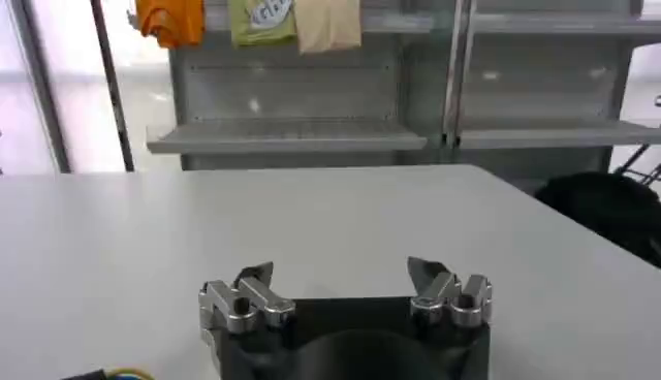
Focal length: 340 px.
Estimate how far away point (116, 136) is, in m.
1.654
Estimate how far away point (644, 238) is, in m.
1.062
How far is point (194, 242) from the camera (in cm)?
34.5
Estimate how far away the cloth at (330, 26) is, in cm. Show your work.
Physical size ≈ 18.8 cm
Edge pixels: (296, 26), (360, 26)
Size in the image = 360 − 296 = 64 px
Distance = focal length × physical size ÷ size in the image = 340 × 18.8 ÷ 64 = 99.9 cm
